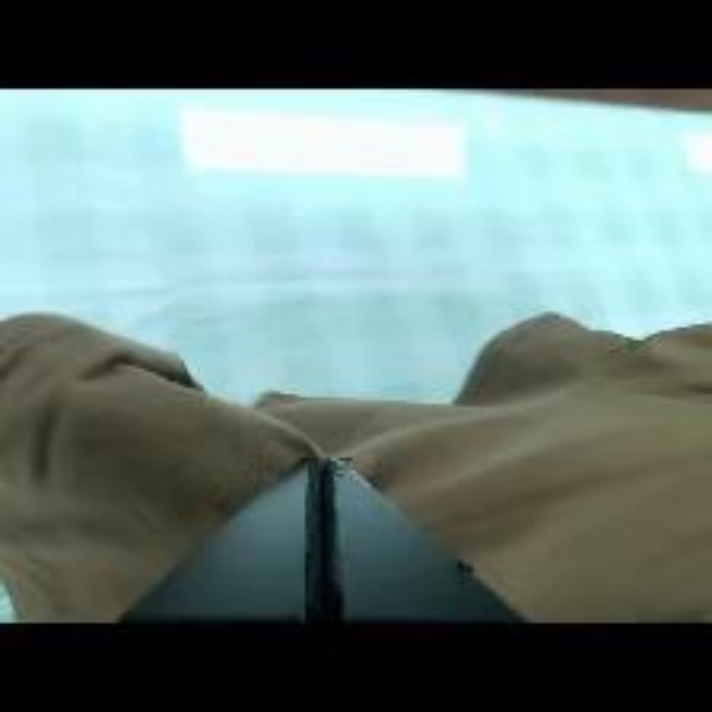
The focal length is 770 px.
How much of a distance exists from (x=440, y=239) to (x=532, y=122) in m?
0.21

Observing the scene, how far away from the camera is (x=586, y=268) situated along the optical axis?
742 millimetres

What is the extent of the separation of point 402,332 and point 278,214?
137 millimetres

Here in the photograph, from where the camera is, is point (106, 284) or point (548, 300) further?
point (548, 300)

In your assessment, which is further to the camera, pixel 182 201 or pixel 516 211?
pixel 516 211

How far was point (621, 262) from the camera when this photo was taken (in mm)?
768

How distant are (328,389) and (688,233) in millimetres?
499

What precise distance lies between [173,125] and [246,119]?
0.07m

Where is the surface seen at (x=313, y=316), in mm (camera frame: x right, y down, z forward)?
(-14, -40, 588)

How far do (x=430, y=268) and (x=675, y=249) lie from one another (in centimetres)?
32.4

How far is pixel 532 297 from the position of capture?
69.7cm

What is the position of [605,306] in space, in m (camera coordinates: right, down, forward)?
(0.263, -0.059, 0.734)

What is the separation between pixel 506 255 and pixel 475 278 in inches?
1.96

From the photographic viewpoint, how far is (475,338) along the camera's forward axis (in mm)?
649

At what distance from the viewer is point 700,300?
802 mm

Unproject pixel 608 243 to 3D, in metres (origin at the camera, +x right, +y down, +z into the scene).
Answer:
(0.280, -0.126, 0.770)

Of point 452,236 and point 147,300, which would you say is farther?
point 452,236

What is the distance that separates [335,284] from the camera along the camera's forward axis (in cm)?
60.8

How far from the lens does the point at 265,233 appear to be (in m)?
0.60

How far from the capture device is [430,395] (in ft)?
1.99

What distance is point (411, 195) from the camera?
68.0 cm
